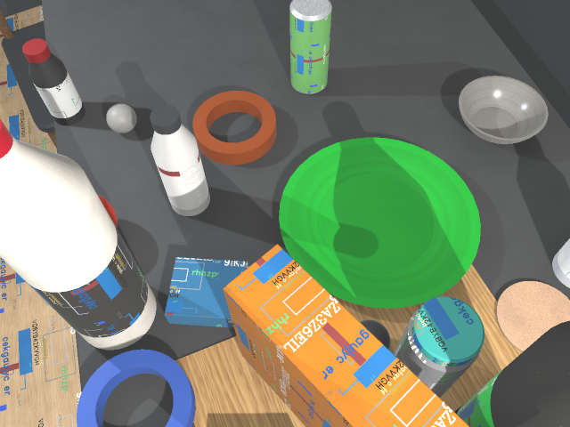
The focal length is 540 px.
Input: Along the viewing direction, how far away is the spot at pixel column 188, row 158? Tell me briefly.
Output: Its depth is about 58.5 centimeters.
Input: how far away is the jar at pixel column 441, row 342 from the spot at pixel column 257, row 369
Tell me briefly.
Output: Straight line: 19.7 centimeters.
Input: how far away is the box at pixel column 201, row 292 from the camera in this shot
Tell me briefly.
Output: Its depth is about 58.7 centimeters.
